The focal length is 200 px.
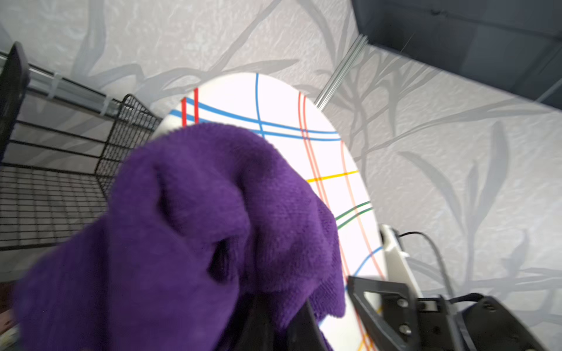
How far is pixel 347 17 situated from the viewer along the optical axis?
0.632m

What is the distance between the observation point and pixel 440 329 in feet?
0.574

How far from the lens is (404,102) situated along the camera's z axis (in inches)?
25.17

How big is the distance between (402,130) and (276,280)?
70.8 centimetres

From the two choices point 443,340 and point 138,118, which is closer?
point 443,340

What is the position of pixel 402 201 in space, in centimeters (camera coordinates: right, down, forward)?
(37.6, 7.6, 60.4)

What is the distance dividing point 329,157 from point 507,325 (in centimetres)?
23.4

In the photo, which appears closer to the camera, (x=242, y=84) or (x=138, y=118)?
(x=242, y=84)

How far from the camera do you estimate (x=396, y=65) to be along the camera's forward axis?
26.31 inches

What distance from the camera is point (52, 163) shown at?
12.61 inches

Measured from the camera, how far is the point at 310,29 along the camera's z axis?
565mm

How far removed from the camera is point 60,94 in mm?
285

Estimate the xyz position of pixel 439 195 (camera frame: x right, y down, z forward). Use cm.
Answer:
(45.6, 5.6, 56.1)

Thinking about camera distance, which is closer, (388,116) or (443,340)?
(443,340)

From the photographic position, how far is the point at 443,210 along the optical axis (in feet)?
1.806

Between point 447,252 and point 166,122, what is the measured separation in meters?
0.708

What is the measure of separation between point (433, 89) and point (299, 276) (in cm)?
76.3

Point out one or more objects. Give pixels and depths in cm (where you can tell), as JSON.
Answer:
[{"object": "plate", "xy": [289, 109], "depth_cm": 17.2}, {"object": "cloth", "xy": [198, 213]}]
